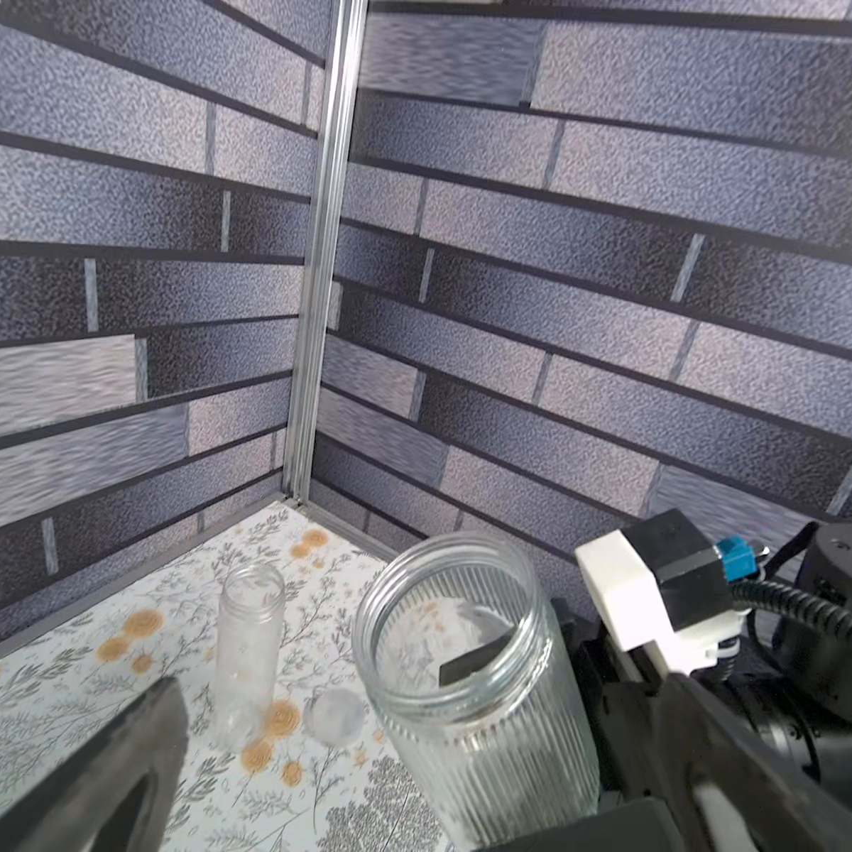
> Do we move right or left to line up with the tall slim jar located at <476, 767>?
right
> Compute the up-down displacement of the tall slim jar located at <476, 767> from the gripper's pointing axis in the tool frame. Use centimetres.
down by 8.1
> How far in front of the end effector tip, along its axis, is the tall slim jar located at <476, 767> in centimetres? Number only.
3.2
